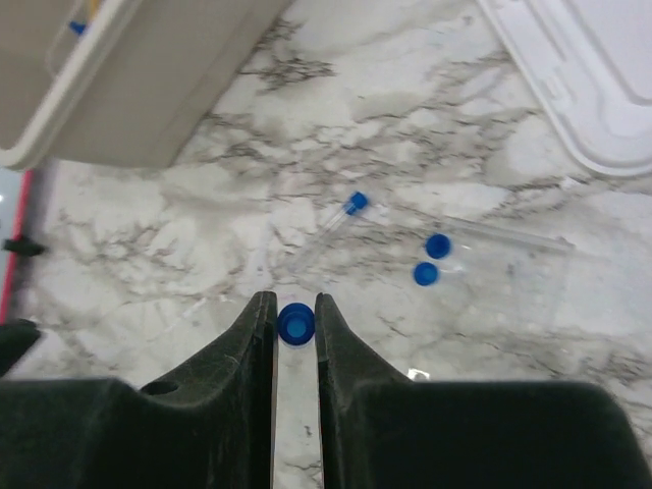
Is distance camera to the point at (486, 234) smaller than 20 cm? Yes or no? no
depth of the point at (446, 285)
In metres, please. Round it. Roughly 0.31 m from the viewpoint.
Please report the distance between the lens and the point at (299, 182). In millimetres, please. Depth: 360 mm.
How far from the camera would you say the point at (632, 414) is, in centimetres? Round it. It's roughly 26 cm from the lens.
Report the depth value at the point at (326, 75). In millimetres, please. Estimated at 355 mm.
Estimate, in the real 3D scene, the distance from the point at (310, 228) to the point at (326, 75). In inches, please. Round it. The distance is about 5 in.
